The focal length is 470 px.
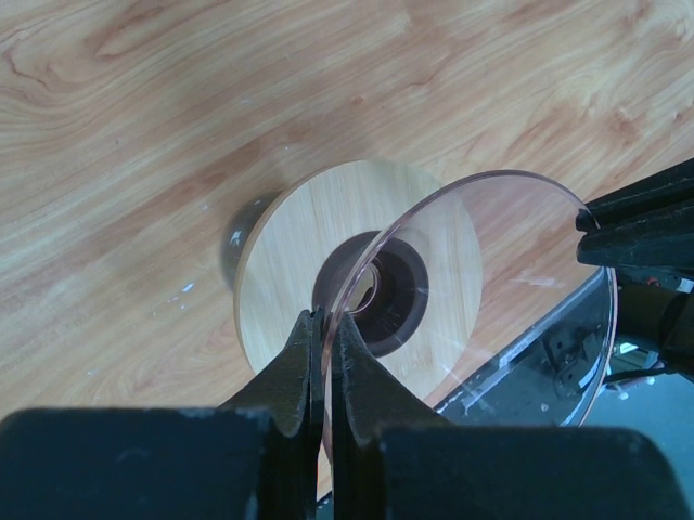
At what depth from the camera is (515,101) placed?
400 mm

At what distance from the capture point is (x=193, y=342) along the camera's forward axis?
316 millimetres

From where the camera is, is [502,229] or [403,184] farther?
[403,184]

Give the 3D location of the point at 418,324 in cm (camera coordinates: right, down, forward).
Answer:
(3.2, 3.0, 21.6)

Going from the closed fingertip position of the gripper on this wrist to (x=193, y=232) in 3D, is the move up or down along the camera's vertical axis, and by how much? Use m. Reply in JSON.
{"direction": "up", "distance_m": 0.037}

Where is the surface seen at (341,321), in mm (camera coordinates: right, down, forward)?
(-2, 17, 128)

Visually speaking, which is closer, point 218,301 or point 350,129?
point 218,301

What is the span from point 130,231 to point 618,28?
1.499 ft

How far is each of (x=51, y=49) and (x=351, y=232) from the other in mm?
206

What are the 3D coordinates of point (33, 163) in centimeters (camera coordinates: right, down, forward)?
(-17.8, -5.5, 25.8)

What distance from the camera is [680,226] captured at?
0.407ft

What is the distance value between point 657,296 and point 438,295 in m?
0.344

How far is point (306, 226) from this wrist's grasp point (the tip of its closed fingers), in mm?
48

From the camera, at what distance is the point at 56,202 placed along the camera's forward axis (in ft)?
0.875

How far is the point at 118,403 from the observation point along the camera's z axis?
301 mm

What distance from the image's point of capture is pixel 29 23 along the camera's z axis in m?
0.247

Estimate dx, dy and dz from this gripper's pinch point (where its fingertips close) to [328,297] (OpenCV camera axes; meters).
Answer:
(-0.002, -0.003, 0.045)

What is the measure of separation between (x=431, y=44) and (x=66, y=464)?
37.9 centimetres

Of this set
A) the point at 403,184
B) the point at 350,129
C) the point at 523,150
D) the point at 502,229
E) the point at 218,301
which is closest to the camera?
the point at 502,229

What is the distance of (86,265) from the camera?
27.9 centimetres

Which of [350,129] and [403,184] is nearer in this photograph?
[403,184]

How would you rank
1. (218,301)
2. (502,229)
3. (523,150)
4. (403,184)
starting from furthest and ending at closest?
1. (523,150)
2. (218,301)
3. (403,184)
4. (502,229)

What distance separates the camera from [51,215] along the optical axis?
26.6cm

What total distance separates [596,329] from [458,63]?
0.266m

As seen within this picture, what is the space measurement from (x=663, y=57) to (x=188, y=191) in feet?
1.561

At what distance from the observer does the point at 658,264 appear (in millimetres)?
143

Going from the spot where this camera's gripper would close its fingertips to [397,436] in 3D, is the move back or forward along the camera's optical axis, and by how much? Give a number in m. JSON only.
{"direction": "back", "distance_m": 0.116}
